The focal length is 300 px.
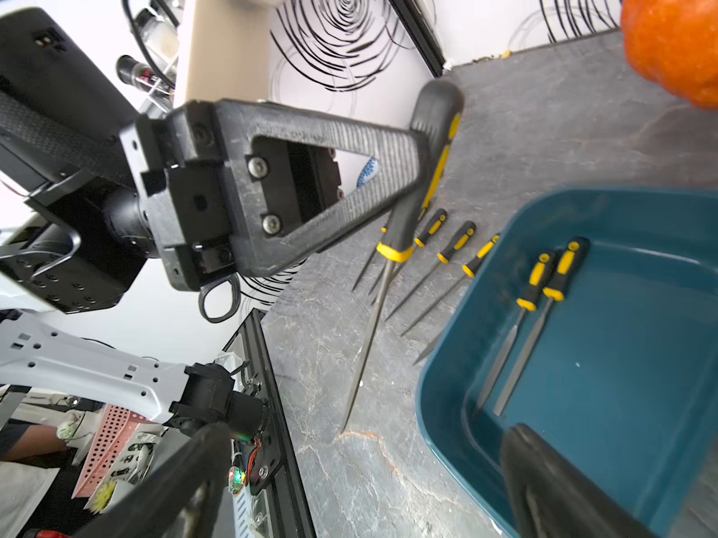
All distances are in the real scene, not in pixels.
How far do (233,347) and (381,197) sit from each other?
0.73m

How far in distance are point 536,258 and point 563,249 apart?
0.085 feet

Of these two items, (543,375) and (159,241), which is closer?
(159,241)

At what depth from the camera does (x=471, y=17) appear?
593mm

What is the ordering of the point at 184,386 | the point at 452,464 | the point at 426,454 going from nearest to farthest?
the point at 452,464
the point at 426,454
the point at 184,386

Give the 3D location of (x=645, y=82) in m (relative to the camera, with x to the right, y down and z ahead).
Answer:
(0.328, -0.199, 0.335)

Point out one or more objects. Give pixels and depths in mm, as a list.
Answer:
- storage box (642, 373): 218 mm

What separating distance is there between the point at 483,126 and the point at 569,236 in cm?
28.0

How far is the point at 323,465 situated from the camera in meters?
0.38

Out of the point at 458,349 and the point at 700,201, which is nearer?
the point at 700,201

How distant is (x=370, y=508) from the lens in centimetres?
31.5

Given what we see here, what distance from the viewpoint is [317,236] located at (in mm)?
122

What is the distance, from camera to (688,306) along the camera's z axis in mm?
217

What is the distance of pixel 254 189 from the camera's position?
0.398 feet

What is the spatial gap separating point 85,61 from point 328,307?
443 mm

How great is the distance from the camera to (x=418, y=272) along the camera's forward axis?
436 mm

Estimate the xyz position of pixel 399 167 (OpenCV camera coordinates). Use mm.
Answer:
(14, -33, 105)

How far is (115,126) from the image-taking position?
15.3 centimetres
